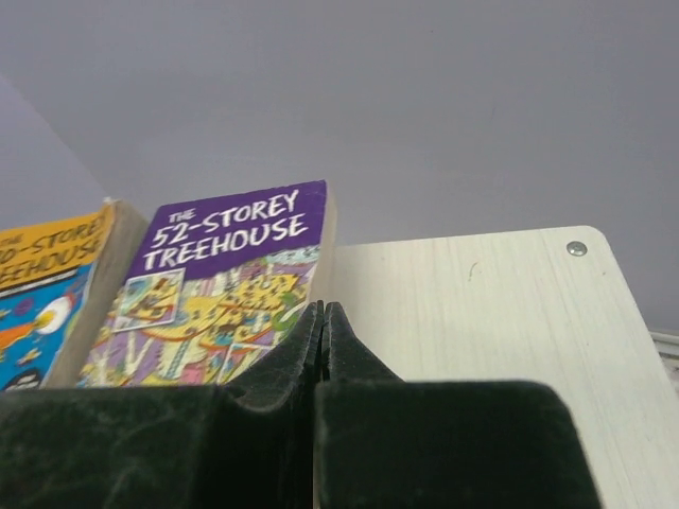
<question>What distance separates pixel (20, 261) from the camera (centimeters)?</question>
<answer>Along the camera's viewing axis, pixel (20, 261) is 29.1 cm out.</answer>
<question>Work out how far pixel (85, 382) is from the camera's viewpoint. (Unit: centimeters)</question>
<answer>Looking through the camera, pixel (85, 382) is about 22.1 cm away.</answer>
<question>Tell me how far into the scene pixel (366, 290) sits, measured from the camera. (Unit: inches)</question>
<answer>The distance between the lens and pixel (366, 290) is 11.0 in.</answer>
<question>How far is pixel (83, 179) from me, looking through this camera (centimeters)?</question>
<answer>In camera coordinates, pixel (83, 179) has a depth of 71.7 cm.</answer>
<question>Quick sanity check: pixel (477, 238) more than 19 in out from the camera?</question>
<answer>No.</answer>
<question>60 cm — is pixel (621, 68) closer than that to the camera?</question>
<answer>Yes.</answer>
